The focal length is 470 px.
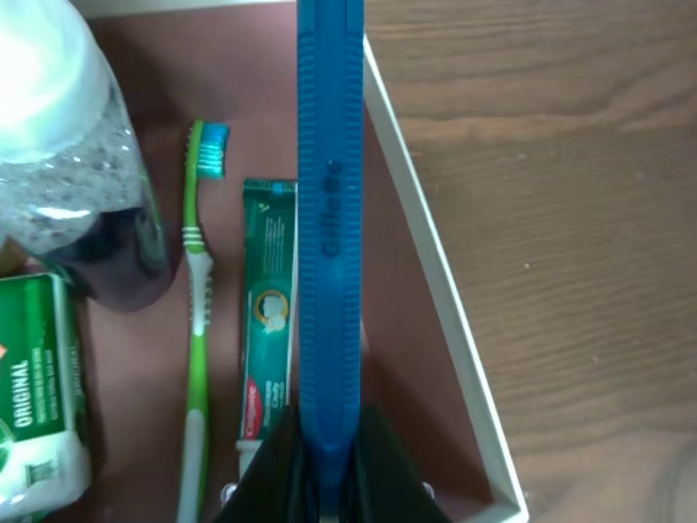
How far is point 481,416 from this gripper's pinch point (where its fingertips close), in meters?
0.068

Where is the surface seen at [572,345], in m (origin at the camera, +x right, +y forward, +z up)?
(0.118, 0.257, -0.044)

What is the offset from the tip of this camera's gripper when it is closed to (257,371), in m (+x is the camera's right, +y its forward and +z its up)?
(-0.030, 0.098, -0.011)

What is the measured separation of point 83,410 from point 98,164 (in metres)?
0.108

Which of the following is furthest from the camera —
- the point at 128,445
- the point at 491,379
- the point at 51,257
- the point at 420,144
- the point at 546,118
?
the point at 546,118

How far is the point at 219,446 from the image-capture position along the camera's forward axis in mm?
198

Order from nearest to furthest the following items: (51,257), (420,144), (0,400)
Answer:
(51,257), (0,400), (420,144)

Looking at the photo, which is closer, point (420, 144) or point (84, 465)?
point (84, 465)

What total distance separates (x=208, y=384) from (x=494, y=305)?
0.488 feet

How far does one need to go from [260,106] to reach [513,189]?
5.83 inches

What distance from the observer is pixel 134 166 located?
0.128 meters

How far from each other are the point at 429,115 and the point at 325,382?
0.754 ft

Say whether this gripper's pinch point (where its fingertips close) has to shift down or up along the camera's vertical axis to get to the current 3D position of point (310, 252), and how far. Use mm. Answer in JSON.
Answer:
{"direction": "up", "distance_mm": 35}

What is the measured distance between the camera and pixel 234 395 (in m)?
0.205

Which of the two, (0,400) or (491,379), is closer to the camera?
(0,400)

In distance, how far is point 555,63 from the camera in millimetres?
310

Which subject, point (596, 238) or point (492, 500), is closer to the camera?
point (492, 500)

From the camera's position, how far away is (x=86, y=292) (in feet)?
0.606

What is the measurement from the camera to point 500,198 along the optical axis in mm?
271

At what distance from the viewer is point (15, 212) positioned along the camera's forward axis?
11.2cm

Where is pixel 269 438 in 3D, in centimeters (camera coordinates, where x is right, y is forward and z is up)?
(-1.4, 8.1, -3.0)

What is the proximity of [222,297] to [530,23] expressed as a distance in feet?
0.873

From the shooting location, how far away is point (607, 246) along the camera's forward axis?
28.0 centimetres

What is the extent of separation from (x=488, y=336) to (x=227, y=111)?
17.4 centimetres

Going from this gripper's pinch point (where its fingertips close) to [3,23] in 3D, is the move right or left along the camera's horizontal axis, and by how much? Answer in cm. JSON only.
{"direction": "left", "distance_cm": 6.2}

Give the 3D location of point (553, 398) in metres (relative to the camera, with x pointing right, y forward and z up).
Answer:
(0.104, 0.246, -0.070)

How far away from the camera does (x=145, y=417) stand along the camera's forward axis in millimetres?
194
